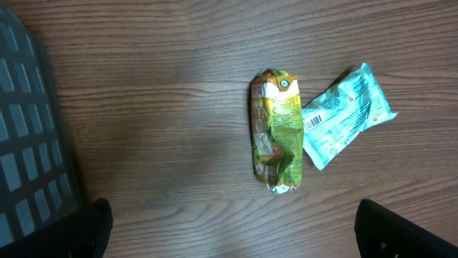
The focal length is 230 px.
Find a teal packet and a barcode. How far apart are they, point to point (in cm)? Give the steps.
Teal packet: pixel (351, 108), depth ≈ 29.5 cm
Barcode: pixel (315, 121), depth ≈ 29.4 cm
Offset across the image ≈ 4.8 cm
Depth offset = 29.5 - 29.4 = 0.1 cm
Distance = sqrt(offset across the image^2 + depth offset^2) = sqrt(4.8^2 + 0.1^2) = 4.8 cm
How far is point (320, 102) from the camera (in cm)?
30.1
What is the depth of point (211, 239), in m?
0.32
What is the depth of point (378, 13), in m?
0.31
